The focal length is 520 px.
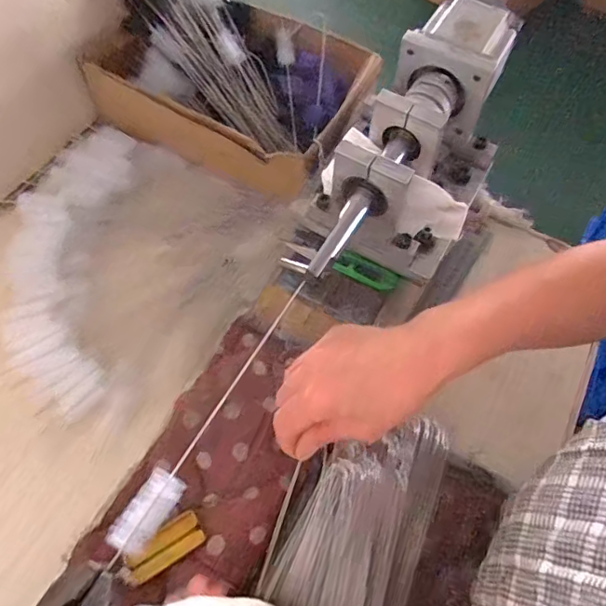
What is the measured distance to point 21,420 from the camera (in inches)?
18.65

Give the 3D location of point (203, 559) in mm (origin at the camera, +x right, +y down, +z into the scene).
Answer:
(-65, 170, 373)

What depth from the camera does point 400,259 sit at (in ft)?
1.51

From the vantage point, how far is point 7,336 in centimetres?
47.7

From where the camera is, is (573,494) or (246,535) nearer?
(573,494)

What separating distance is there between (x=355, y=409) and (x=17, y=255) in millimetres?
363

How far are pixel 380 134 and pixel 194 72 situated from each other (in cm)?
25.1

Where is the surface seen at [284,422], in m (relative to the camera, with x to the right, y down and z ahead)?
(-0.011, 0.077, 0.356)

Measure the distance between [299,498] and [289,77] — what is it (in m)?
0.45

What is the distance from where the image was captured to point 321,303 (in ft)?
1.55

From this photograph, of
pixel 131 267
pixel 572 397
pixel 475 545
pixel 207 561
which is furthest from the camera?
pixel 131 267

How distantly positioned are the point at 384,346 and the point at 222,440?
146mm

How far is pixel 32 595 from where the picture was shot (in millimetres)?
387

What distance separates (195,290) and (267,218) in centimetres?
10.8

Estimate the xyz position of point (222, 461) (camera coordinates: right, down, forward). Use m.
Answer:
(-0.057, 0.112, 0.396)

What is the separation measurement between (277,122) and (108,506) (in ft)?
1.33

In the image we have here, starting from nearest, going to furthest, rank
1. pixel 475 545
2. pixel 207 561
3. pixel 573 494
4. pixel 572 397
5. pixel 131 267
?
pixel 573 494
pixel 207 561
pixel 475 545
pixel 572 397
pixel 131 267

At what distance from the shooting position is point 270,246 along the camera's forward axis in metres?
0.55

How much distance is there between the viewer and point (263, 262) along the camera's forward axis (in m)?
0.54

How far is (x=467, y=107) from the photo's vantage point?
45.7 centimetres

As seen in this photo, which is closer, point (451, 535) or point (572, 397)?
point (451, 535)

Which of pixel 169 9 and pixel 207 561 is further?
pixel 169 9

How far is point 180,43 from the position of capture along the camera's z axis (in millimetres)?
558
